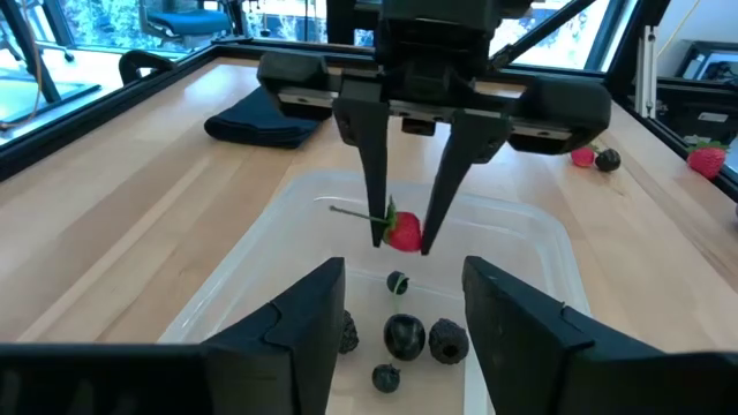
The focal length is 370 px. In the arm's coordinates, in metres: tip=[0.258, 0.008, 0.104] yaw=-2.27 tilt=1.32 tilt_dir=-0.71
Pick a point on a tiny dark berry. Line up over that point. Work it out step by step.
Tiny dark berry: pixel (396, 276)
Where the gripper would land: below the image
Error right in the image: about 0.013 m
Error up in the image: about 0.115 m
Image right, in the arm's axes = (cos(yaw), sin(yaw)) = (cos(-2.27), sin(-2.27)) = (-0.644, -0.765)
Image up, in the arm's axes = (-sin(yaw), cos(yaw)) = (0.765, -0.644)
Move = error right * image right + error up * image up = 0.013 * (-0.644, -0.765) + 0.115 * (0.765, -0.644) = (0.080, -0.084) m
New position = tip + move = (0.258, 0.008) + (0.080, -0.084) = (0.338, -0.076) m
Distance to move = sqrt(0.080^2 + (-0.084)^2) = 0.116 m
Lined up to begin with (within 0.02 m)? 0.116 >= 0.02, so no
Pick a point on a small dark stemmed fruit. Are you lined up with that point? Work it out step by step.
Small dark stemmed fruit: pixel (404, 327)
Where the gripper would land: below the image
Error right in the image: about 0.013 m
Error up in the image: about 0.057 m
Image right, in the arm's axes = (cos(yaw), sin(yaw)) = (cos(-2.27), sin(-2.27)) = (-0.644, -0.765)
Image up, in the arm's axes = (-sin(yaw), cos(yaw)) = (0.765, -0.644)
Move = error right * image right + error up * image up = 0.013 * (-0.644, -0.765) + 0.057 * (0.765, -0.644) = (0.035, -0.047) m
New position = tip + move = (0.258, 0.008) + (0.035, -0.047) = (0.293, -0.039) m
Distance to move = sqrt(0.035^2 + (-0.047)^2) = 0.059 m
Lined up (within 0.02 m)? 0.059 >= 0.02, so no
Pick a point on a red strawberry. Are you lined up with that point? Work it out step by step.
Red strawberry: pixel (582, 161)
Where the gripper would land: below the image
Error right in the image: about 0.245 m
Error up in the image: about 0.319 m
Image right, in the arm's axes = (cos(yaw), sin(yaw)) = (cos(-2.27), sin(-2.27)) = (-0.644, -0.765)
Image up, in the arm's axes = (-sin(yaw), cos(yaw)) = (0.765, -0.644)
Move = error right * image right + error up * image up = 0.245 * (-0.644, -0.765) + 0.319 * (0.765, -0.644) = (0.086, -0.393) m
New position = tip + move = (0.258, 0.008) + (0.086, -0.393) = (0.344, -0.385) m
Distance to move = sqrt(0.086^2 + (-0.393)^2) = 0.402 m
Lined up (within 0.02 m)? 0.402 >= 0.02, so no
